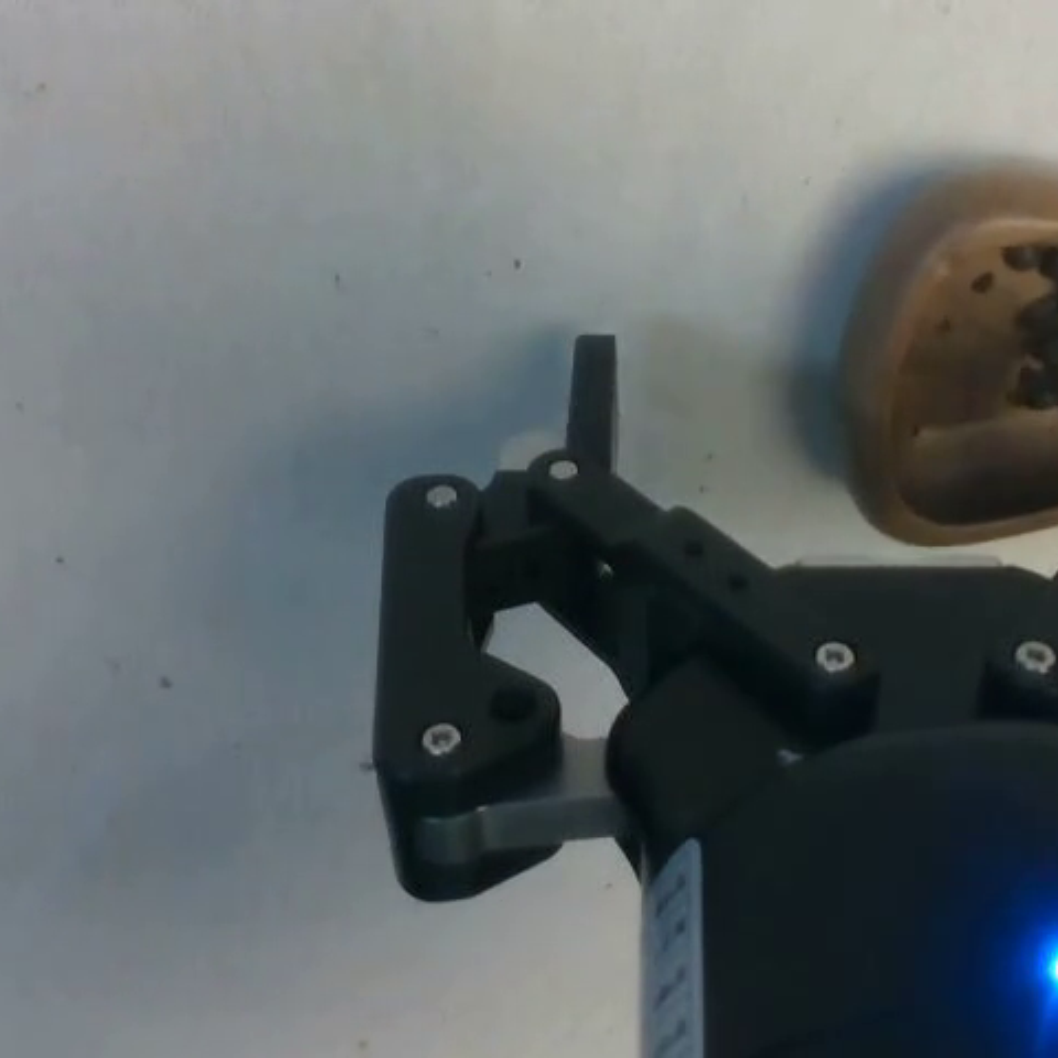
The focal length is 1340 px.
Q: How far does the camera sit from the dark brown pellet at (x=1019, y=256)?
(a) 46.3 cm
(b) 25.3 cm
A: (b)
